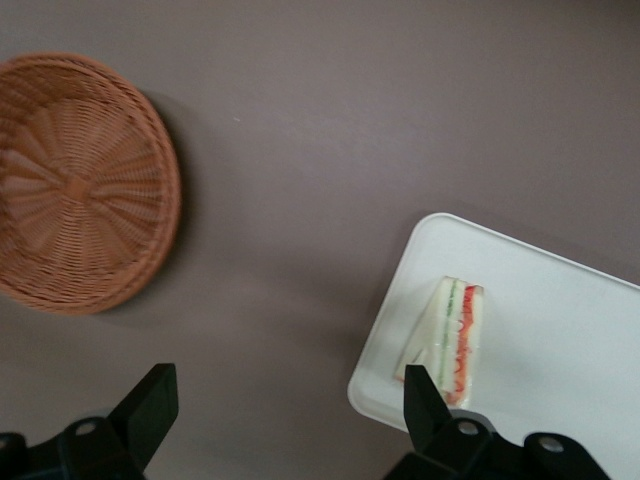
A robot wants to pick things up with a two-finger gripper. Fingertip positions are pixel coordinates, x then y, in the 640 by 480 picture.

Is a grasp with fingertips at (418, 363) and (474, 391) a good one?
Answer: Yes

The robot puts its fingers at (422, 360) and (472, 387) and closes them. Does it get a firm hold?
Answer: Yes

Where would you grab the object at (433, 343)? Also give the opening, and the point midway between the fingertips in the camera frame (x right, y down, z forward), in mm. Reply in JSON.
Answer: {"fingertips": [[412, 360], [493, 361]], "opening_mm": 82, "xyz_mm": [133, 119, 398]}

